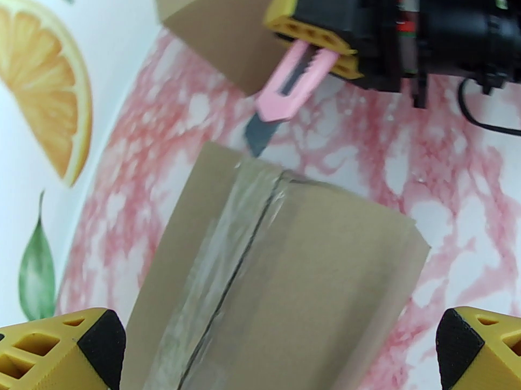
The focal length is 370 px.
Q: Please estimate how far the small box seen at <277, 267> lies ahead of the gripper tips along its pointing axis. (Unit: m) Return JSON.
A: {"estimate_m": 0.063}
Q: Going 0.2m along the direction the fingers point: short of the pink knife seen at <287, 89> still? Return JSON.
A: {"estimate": false}
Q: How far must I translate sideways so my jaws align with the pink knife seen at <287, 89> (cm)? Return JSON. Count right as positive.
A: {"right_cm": 1.7}
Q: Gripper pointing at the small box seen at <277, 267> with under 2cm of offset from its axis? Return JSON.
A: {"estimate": false}
